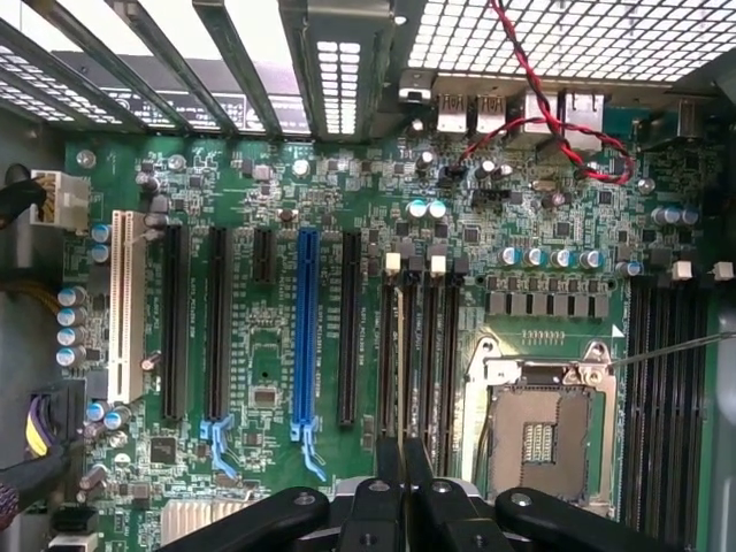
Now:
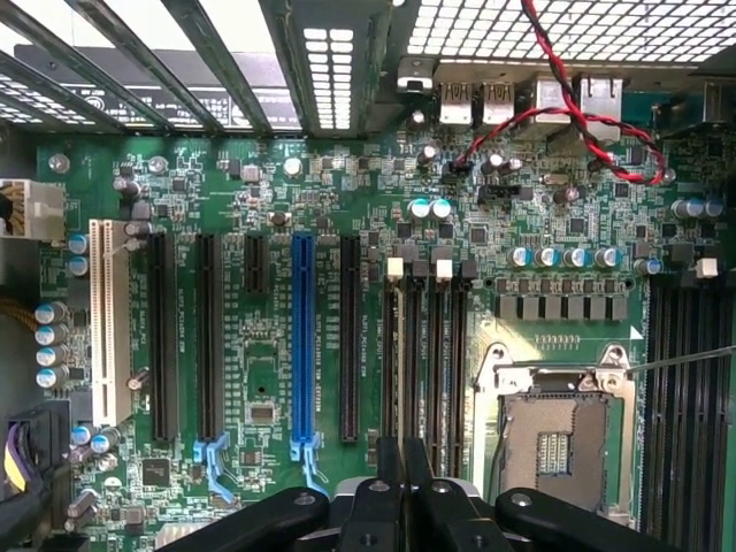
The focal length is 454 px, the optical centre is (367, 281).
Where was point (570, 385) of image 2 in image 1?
[555, 379]
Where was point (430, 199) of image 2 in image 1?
[427, 201]
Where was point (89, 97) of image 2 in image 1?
[117, 99]
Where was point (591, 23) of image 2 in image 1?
[572, 44]
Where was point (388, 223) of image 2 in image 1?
[387, 222]
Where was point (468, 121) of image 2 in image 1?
[463, 130]
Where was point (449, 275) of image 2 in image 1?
[442, 270]
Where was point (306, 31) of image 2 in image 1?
[319, 44]
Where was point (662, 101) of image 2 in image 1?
[642, 117]
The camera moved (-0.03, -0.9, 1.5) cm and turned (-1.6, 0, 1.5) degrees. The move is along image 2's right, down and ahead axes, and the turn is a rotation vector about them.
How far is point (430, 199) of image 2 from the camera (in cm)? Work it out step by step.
Match in image 1: (427, 201)
Lens distortion: small
Without the rotation = (427, 201) rotated by (1.6, 0, -1.5) degrees = (425, 186)
Disparity in y = 186 - 199 = -13 px
Pixels from centre = 186 - 281 = -95 px
Depth = (focal length * move down - pixels from centre * move ahead) / disparity = (454 * (-0.9) - (-95) * 1.5) / (-13) = (-408.6 - (-142.5)) / (-13) = -266.1 / (-13) = 20.5 cm
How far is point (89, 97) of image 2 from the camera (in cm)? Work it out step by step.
Match in image 1: (117, 99)
Lens distortion: small
Without the rotation = (117, 99) rotated by (1.6, 0, -1.5) degrees = (109, 91)
Disparity in x = 109 - 89 = 20 px
Pixels from centre = 109 - 367 = -258 px
Depth = (focal length * move right - pixels from centre * move ahead) / disparity = (454 * (-0.03) - (-258) * 1.5) / 20 = (-13.62 - (-387)) / 20 = 373.38 / 20 = 18.7 cm
